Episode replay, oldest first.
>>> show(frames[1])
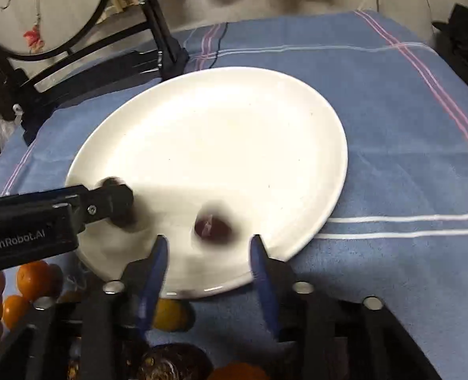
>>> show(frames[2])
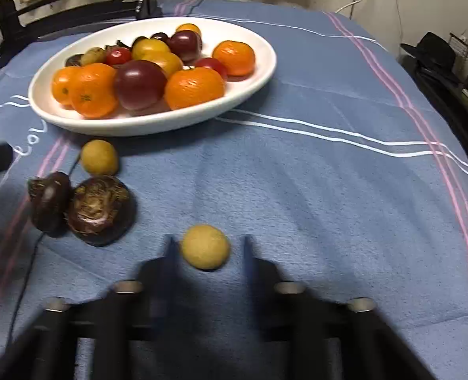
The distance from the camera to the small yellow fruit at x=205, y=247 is 10.9 centimeters.
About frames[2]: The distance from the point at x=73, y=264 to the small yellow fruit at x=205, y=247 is 7.7 centimeters.
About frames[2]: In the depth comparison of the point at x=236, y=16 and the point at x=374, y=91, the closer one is the point at x=374, y=91.
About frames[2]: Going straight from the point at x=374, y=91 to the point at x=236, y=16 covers 30.5 centimeters.
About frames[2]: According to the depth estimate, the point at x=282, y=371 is 9.1 centimeters from the camera.
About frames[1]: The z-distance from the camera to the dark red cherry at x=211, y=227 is 16.4 centimeters.
